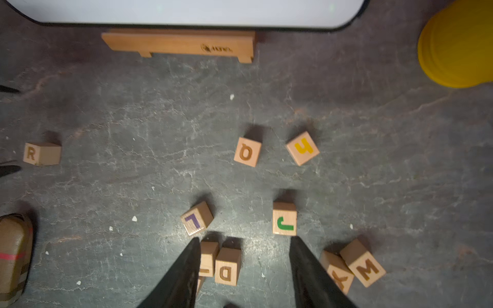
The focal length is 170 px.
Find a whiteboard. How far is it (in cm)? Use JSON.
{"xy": [322, 14], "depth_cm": 17.0}
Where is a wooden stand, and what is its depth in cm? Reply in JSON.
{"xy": [225, 43], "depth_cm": 19.3}
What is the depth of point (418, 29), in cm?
21.3
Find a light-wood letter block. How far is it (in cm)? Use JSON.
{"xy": [363, 265], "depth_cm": 20.4}
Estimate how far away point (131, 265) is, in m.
0.286
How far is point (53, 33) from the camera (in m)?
0.297
